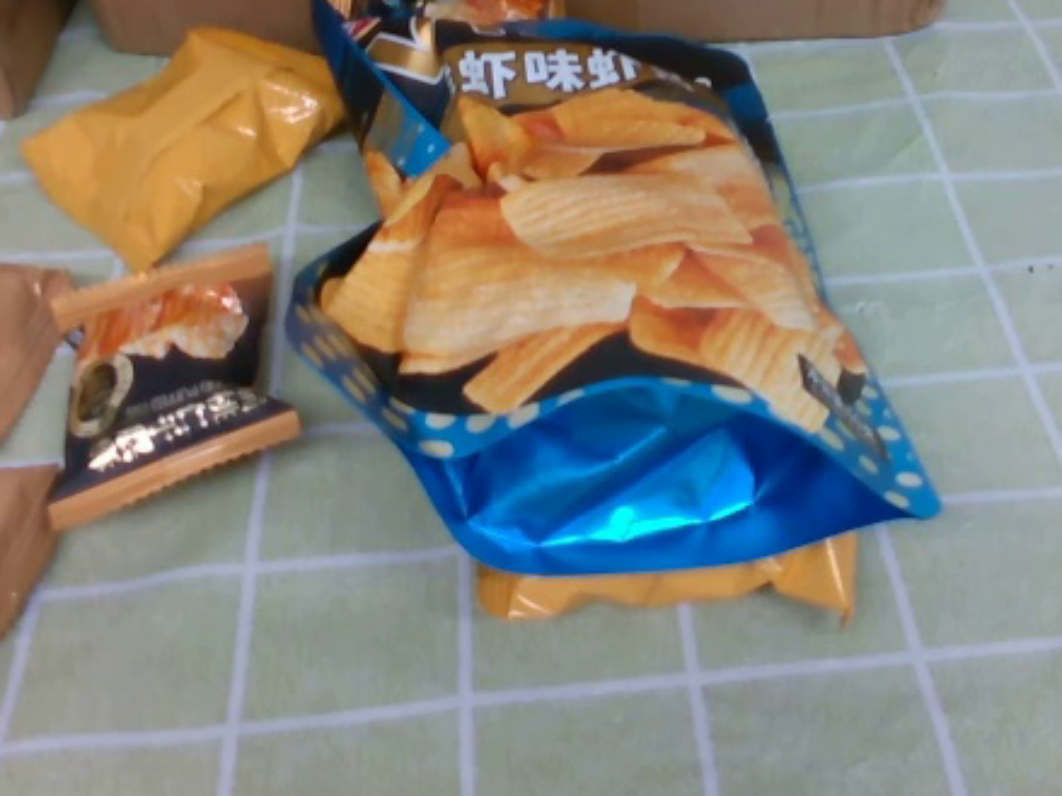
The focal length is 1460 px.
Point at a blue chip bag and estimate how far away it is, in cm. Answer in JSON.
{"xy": [581, 322], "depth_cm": 28.9}
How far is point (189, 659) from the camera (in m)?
0.321
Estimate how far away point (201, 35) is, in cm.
45.3
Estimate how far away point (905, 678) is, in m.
0.316
